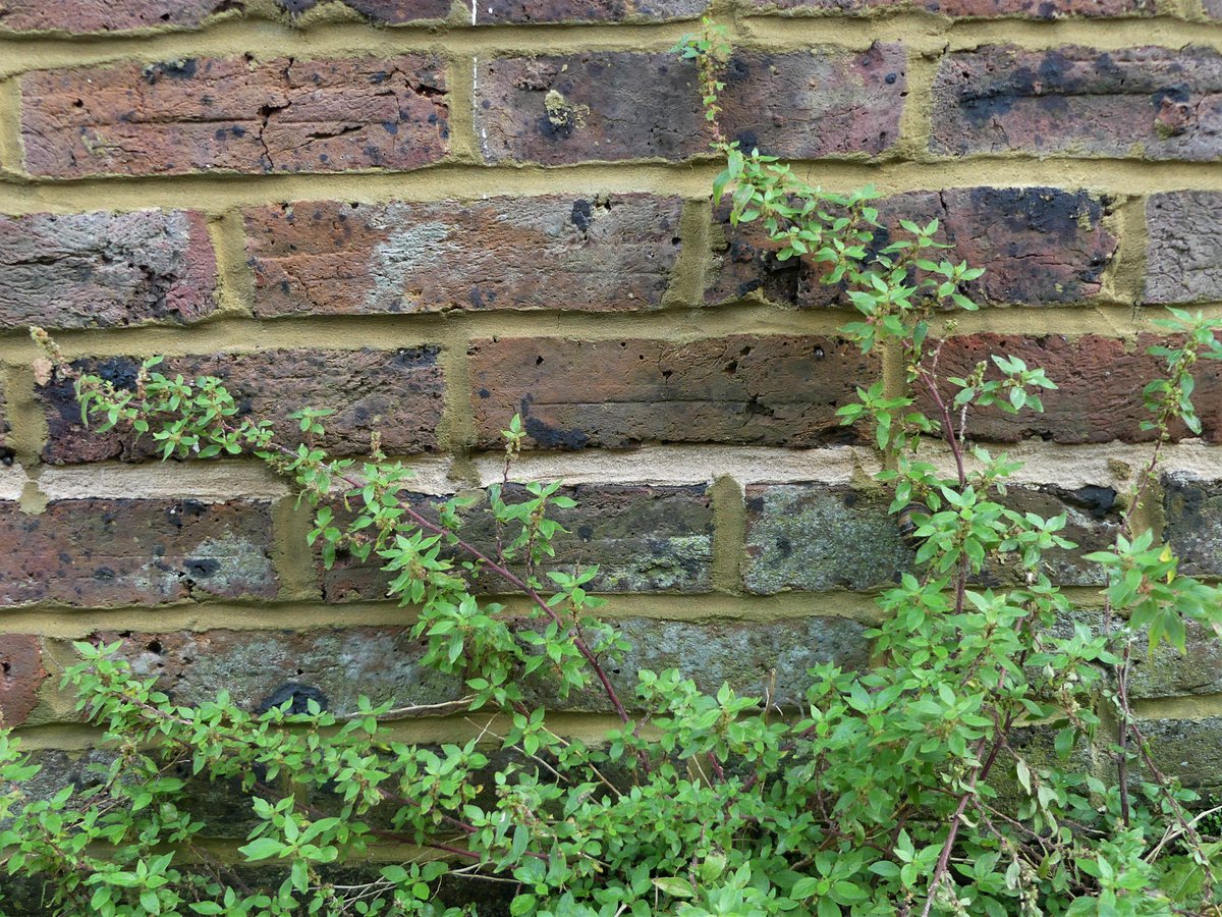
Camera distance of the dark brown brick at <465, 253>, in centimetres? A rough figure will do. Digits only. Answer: 58
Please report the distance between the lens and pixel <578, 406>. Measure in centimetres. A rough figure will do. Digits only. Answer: 59
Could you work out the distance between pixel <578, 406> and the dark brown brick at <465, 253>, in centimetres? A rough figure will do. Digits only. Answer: 10
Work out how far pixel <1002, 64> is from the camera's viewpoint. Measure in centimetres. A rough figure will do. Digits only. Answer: 57
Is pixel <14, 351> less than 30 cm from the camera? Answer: No
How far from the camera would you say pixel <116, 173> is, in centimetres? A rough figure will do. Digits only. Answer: 58
